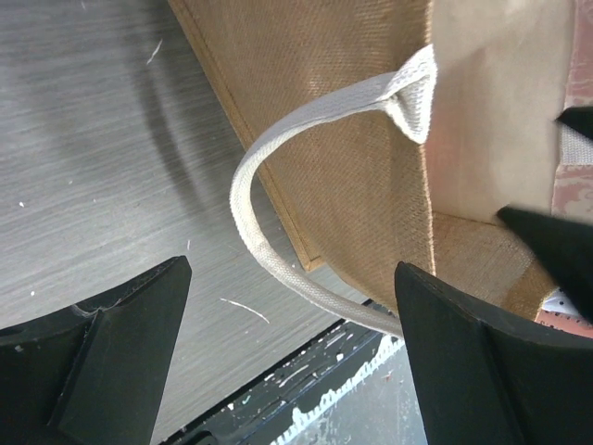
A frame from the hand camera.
Prompt: Can you confirm the jaws are lined up with the bag located at (346, 183) to within 4 cm? Write 1 for yes and 0 for no.
Response: 0

Prompt: How far does the arm still need to advance before the fingertips are even with the bag located at (346, 183)? I need it in centimetres.
Response: Around 9.1 cm forward.

